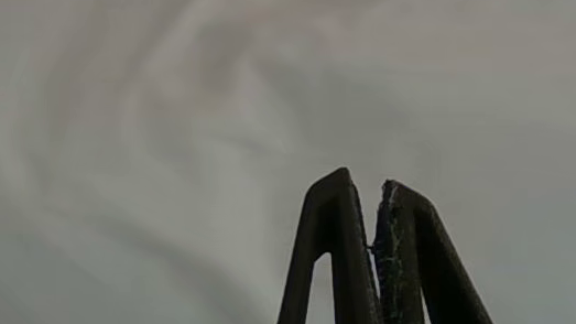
Depth-wise, pixel <555, 300> or pixel <116, 126>: which comes first? Pixel <555, 300>
Estimate the distance from the camera to pixel <133, 181>. Measure in cm. 37.9 centimetres
What distance is pixel <448, 42> from the camera at? Measure in cm. 41.1 centimetres
Estimate depth: pixel <11, 133>. Measure in cm. 40.2 centimetres
